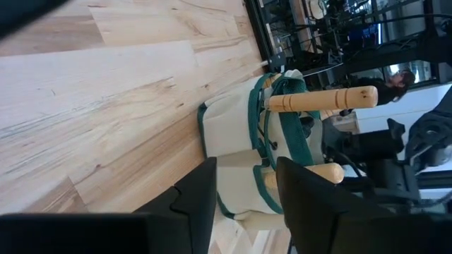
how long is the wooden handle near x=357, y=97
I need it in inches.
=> ~4.0 inches.
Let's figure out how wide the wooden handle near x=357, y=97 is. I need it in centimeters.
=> ~1.7 centimeters.
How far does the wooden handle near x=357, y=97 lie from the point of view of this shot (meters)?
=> ~0.185 meters.
